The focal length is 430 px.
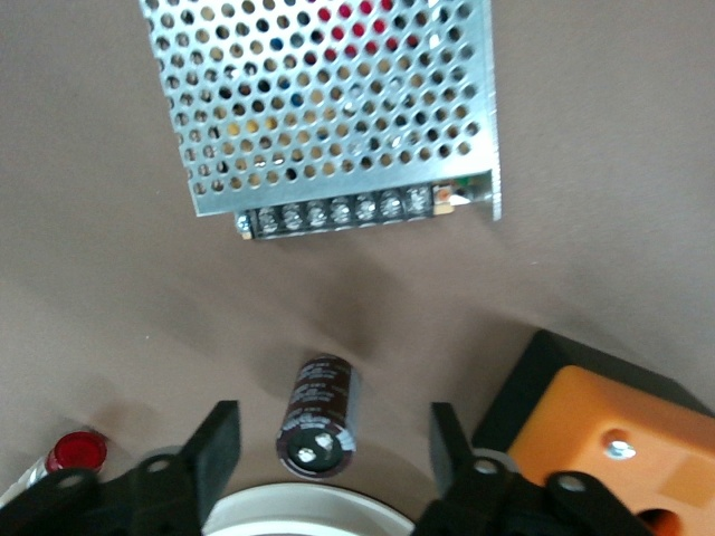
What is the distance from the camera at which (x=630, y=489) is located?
0.458 feet

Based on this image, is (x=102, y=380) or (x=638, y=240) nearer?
(x=638, y=240)

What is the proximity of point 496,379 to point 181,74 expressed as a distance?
0.570 feet

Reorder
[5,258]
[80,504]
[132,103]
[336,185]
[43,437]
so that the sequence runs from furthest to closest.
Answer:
[43,437] > [5,258] > [132,103] > [336,185] > [80,504]

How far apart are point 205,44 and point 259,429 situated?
0.169m

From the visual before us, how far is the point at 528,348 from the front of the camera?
19.2 cm

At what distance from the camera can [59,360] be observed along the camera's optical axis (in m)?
0.205

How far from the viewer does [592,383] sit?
0.151 m

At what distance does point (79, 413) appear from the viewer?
21.5cm

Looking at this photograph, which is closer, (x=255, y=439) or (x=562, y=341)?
(x=562, y=341)

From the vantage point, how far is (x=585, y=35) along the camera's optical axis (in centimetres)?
15.2

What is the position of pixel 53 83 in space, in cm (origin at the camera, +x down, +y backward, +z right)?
(-7.3, -16.5, -11.8)

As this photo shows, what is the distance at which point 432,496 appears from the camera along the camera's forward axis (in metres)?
0.224

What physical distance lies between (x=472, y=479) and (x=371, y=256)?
98 millimetres

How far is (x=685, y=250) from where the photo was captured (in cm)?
17.7

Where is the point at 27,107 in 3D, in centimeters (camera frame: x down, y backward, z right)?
(-6.5, -16.8, -13.0)

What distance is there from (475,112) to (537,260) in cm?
8.1

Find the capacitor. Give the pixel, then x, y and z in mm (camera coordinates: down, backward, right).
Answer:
(321, 417), at (52, -154, -14)
